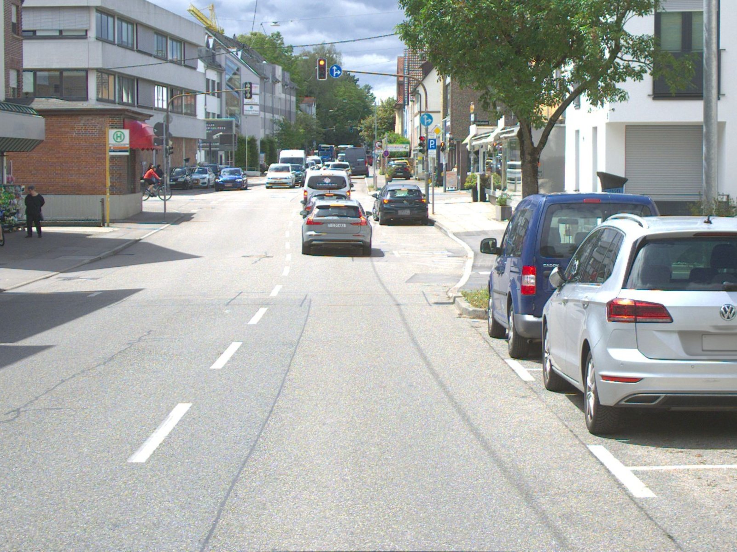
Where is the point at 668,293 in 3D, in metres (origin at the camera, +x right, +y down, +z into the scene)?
(2.06, 0.12, 10.85)

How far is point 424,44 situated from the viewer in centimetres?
2406

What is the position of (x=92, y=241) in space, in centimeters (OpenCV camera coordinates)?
(-808, -101, 4614)

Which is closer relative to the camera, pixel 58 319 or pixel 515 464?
pixel 515 464

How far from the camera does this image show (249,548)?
301 inches

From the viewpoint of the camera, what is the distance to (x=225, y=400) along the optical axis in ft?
43.8

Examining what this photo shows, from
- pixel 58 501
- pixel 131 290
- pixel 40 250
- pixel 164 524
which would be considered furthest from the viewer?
pixel 40 250

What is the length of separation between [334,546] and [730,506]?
2.44 metres

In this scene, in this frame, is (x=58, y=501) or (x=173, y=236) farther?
(x=173, y=236)

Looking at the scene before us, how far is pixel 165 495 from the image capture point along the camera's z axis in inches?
350

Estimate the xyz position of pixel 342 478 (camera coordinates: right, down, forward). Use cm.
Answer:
(-16, 124, 970)

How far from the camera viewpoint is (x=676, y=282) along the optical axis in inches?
429

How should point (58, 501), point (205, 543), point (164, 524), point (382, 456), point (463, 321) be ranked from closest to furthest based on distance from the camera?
point (205, 543), point (164, 524), point (58, 501), point (382, 456), point (463, 321)

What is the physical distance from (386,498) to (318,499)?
0.39m

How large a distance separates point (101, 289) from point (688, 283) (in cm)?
1987

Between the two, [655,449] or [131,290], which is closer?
[655,449]

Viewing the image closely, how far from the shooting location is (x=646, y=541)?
7.89m

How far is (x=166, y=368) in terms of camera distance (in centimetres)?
1571

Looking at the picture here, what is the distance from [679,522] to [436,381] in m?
6.65

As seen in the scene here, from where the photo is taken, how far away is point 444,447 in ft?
35.9

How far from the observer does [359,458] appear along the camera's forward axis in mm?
10334

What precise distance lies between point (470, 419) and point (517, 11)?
444 inches

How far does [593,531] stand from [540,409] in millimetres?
4762
